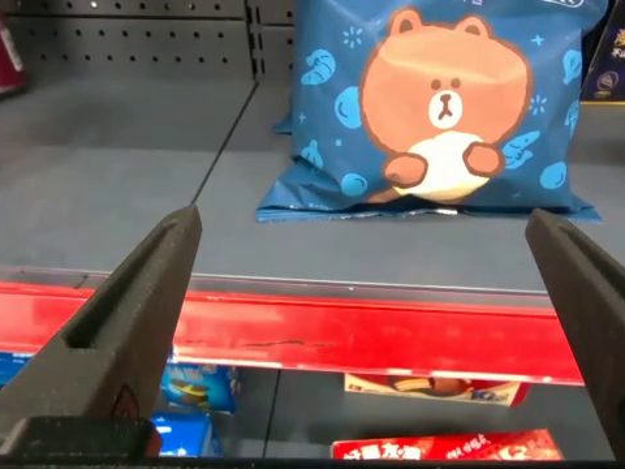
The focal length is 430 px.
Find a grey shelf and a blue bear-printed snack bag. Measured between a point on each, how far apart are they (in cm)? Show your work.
Grey shelf: pixel (91, 196), depth ≈ 29.0 cm
Blue bear-printed snack bag: pixel (435, 111), depth ≈ 24.2 cm
Gap in the image plane ≈ 22.8 cm
Depth gap = 29.0 − 24.2 = 4.8 cm
Total distance = √(gap in the image plane² + depth gap²) = √(22.8² + 4.8²) = 23.3 cm
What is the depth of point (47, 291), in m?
0.230
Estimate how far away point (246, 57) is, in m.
0.444
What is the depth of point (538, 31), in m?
0.226
